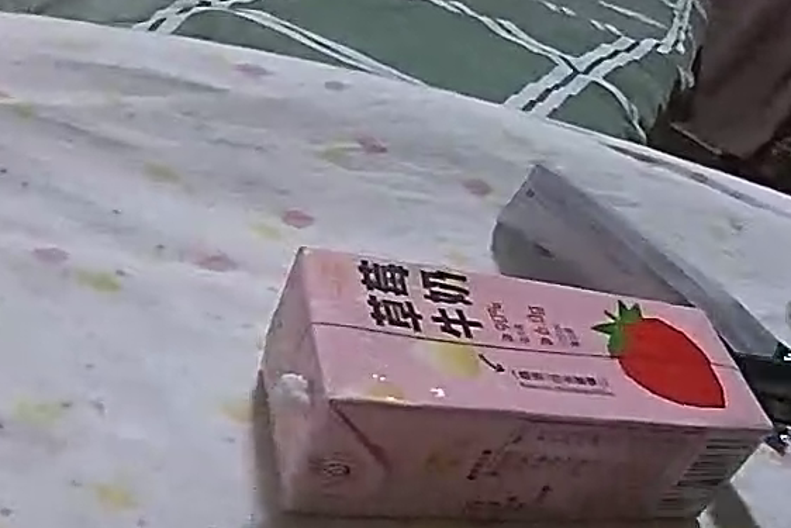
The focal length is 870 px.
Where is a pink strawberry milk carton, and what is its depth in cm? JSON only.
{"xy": [424, 390], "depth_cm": 17.5}
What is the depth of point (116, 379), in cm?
19.1
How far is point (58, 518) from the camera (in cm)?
16.0
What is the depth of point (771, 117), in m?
2.717
